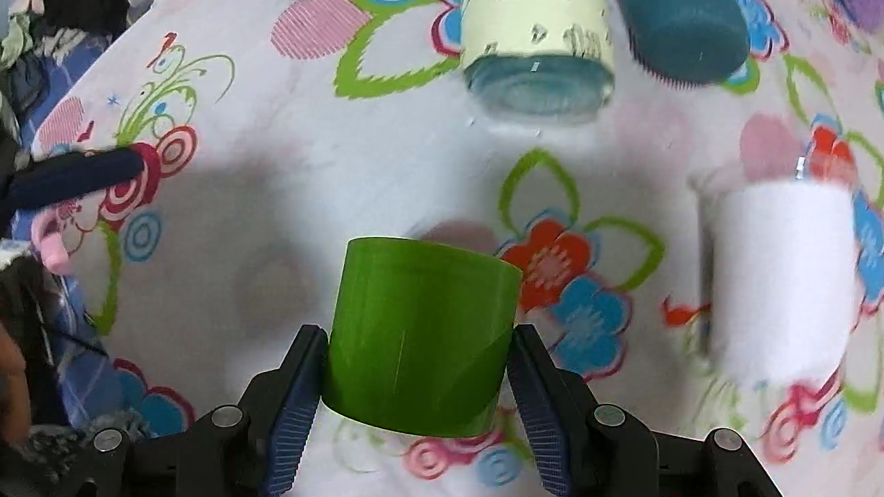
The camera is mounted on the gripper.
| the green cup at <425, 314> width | 4.6 centimetres |
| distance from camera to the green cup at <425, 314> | 9.7 centimetres |
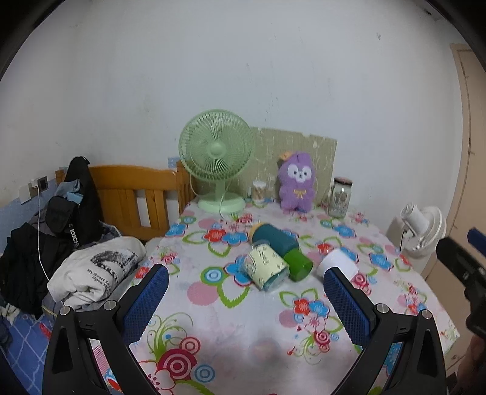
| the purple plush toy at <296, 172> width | 12.6 centimetres |
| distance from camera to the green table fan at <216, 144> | 47.9 centimetres |
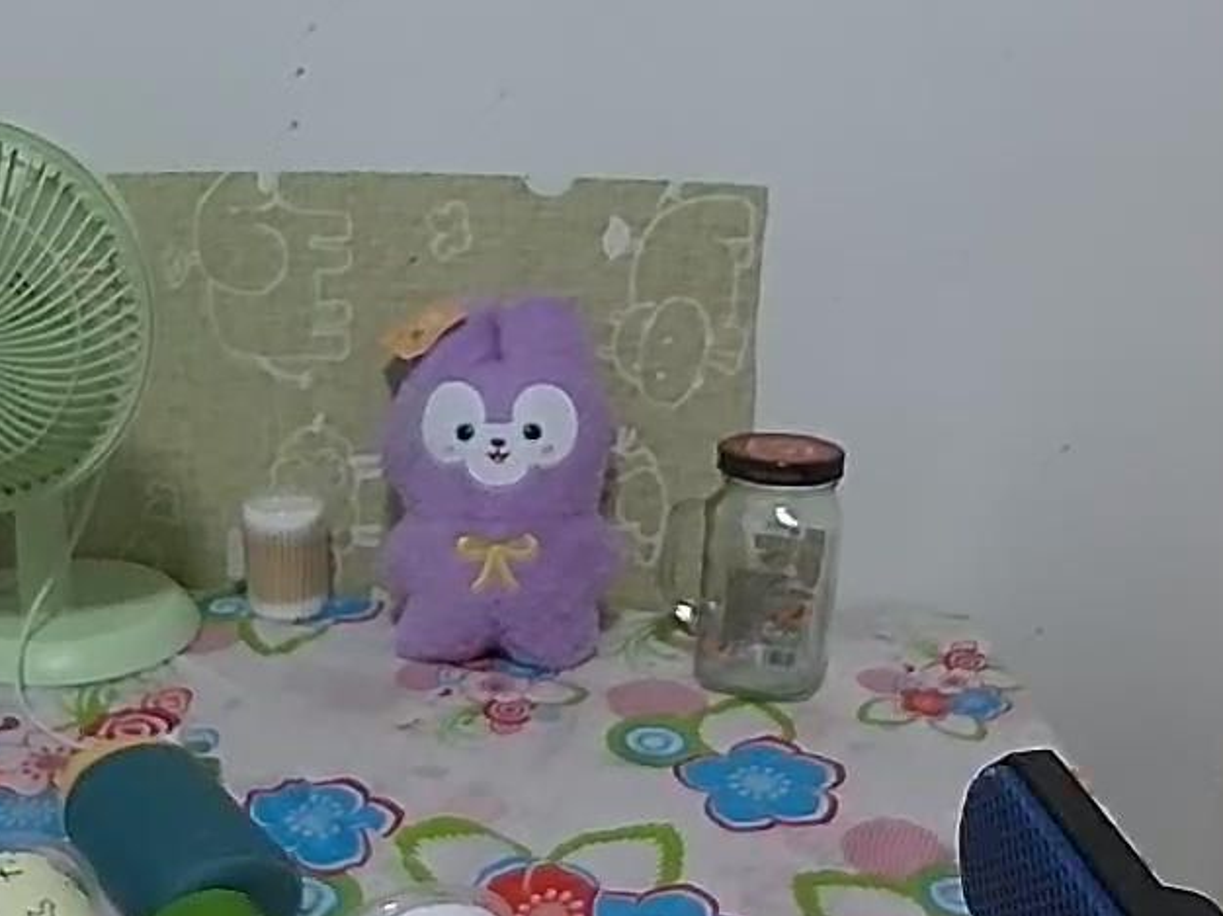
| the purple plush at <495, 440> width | 12.7 centimetres |
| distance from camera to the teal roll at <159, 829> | 42.9 centimetres |
